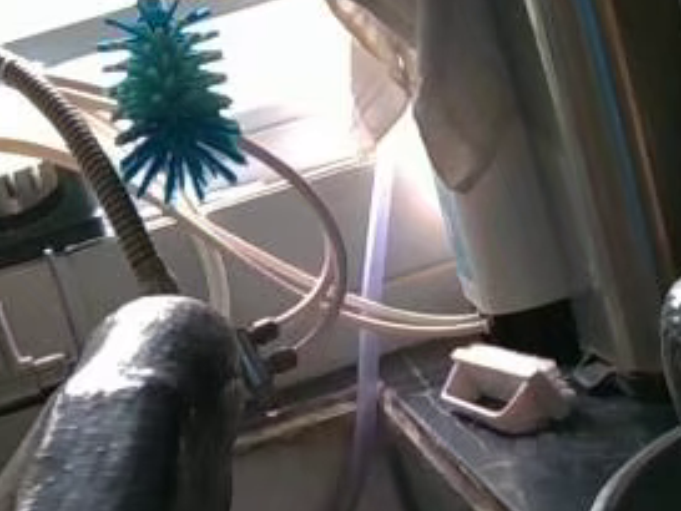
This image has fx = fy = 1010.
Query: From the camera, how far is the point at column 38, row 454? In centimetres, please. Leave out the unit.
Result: 6.4
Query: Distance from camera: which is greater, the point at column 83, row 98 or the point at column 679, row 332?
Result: point at column 83, row 98
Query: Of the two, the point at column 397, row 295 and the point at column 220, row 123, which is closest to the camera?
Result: point at column 220, row 123
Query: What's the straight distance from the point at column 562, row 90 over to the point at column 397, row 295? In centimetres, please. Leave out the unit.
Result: 23.9
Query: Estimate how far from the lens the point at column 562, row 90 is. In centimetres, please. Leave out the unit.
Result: 40.9
